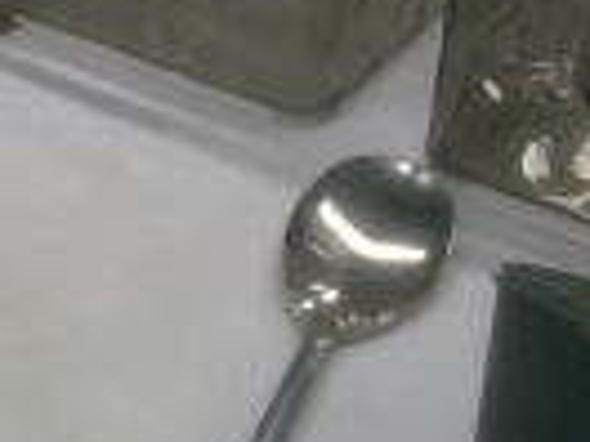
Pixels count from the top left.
### Checking: how far is pixel column 216, row 292 from my camera right now? Tell me briefly.
22.6 centimeters, roughly.

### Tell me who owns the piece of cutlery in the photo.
The photo can't show who owns it.

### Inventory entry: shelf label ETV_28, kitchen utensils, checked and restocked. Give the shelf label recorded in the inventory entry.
The shelf label is ETV_28.

### how far between pixel column 297, row 328 and the spoon at column 324, row 301
Tell me briefly.
Just about 0.9 centimeters.

### What's the depth of pixel column 64, row 314 in this frame? Answer in a sentence.
It's 22.0 centimeters away.

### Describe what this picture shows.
A shiny metal spoon lies on a white surface, with two murky, greenish-grey glossy objects behind it and part of a dark green object at the right edge.

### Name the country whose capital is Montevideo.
Uruguay

### Estimate the camera's range to pixel column 46, row 158. Tell me briefly.
Roughly 26.4 centimeters from the viewpoint.

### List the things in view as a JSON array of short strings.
["metal spoon", "white surface", "greenish-grey glossy object at top left", "greenish-grey glossy object at top right", "dark green object at right edge"]

